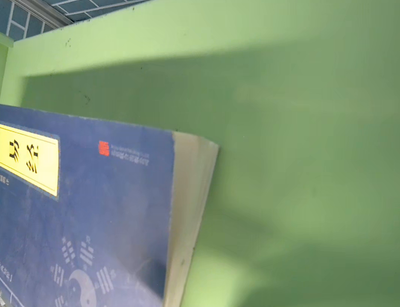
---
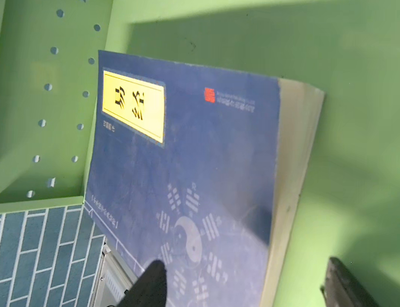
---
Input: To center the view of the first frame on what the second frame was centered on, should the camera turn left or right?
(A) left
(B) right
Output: A
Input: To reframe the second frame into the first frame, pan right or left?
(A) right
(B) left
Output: A
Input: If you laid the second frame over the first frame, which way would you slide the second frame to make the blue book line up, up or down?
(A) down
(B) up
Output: A
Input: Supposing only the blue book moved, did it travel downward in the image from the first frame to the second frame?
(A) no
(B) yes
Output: A
